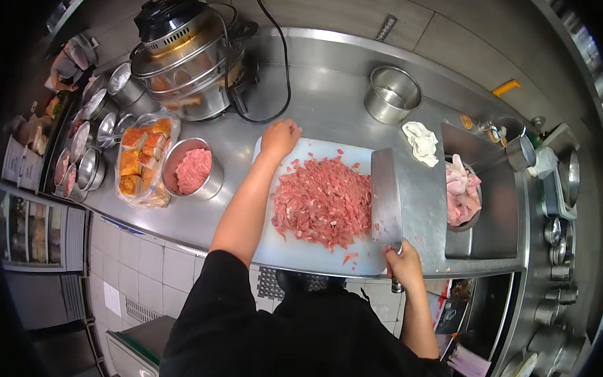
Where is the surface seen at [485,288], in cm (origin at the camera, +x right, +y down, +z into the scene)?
(148.5, 80.9, 102.7)

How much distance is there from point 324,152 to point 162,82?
1.605 feet

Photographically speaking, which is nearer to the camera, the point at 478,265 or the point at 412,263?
the point at 412,263

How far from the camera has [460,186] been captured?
2.574 ft

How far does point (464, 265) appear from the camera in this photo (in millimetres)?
513

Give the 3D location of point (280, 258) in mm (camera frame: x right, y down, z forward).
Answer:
(-52, 173, 491)

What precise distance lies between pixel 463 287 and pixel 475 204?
657 mm

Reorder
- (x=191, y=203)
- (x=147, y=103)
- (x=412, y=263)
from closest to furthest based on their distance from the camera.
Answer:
(x=412, y=263) < (x=191, y=203) < (x=147, y=103)

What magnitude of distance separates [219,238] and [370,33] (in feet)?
2.324

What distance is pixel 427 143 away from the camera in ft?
1.893

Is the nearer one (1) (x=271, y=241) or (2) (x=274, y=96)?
(1) (x=271, y=241)

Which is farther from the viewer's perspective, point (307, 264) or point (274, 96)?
point (274, 96)

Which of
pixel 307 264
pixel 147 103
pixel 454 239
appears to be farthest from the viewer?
pixel 454 239

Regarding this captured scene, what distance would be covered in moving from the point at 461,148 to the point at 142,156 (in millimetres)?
1380

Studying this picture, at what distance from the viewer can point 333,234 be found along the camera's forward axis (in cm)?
49.0

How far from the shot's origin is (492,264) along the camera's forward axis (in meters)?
0.514

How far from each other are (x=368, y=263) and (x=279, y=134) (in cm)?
38.8

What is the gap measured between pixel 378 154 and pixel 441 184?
1.107ft

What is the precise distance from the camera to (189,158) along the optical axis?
52.7 cm

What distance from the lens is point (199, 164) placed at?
0.520 meters

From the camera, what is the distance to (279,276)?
4.266ft

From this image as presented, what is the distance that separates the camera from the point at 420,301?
323 millimetres

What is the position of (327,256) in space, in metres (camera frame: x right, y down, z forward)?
(0.064, 0.168, 0.494)
